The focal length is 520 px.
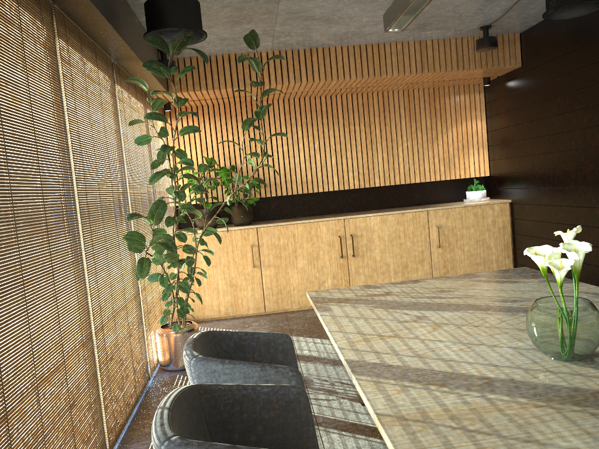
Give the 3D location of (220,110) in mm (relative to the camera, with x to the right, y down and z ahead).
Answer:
(-1164, -1683, 7673)

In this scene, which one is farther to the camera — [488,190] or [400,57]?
[488,190]

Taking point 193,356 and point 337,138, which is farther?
point 337,138

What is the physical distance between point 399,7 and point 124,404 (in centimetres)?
360

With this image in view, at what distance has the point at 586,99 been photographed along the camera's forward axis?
5680 millimetres

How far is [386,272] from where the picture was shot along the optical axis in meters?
7.45

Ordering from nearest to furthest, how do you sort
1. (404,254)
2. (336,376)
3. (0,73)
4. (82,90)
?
(0,73), (82,90), (336,376), (404,254)

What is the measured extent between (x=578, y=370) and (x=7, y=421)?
239 cm

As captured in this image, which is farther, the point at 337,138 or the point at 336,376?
the point at 337,138

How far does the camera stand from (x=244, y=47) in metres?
6.31

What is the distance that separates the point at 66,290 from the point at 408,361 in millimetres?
2030

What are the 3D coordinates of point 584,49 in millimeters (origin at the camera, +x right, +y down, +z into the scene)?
(3093, -1900, 5626)

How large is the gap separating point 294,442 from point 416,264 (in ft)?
17.7

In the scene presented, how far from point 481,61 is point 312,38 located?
2351 mm

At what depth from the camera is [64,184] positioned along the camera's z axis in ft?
10.5

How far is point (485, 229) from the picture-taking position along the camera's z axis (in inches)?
297

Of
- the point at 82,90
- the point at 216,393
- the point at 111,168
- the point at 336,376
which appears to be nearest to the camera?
the point at 216,393

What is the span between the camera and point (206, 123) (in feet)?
25.1

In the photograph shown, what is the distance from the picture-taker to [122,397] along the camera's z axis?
13.2 ft

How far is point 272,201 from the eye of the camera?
316 inches

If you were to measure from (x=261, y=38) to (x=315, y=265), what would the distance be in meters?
3.11

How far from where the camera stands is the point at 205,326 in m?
6.98

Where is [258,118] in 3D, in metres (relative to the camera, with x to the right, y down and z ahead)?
(-0.40, -1.04, 5.07)
